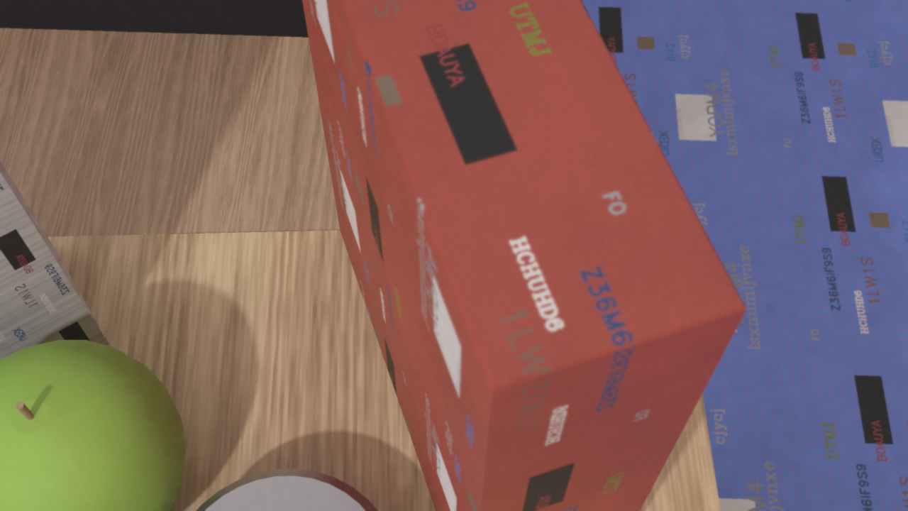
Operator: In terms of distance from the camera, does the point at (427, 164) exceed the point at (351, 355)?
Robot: no
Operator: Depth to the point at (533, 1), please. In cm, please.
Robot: 26.9
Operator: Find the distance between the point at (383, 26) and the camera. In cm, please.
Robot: 26.4
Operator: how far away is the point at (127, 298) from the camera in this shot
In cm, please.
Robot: 46.8
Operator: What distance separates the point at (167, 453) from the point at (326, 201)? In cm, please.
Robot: 15.5
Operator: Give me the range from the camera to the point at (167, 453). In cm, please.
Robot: 38.1
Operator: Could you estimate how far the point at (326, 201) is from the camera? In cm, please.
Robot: 49.6
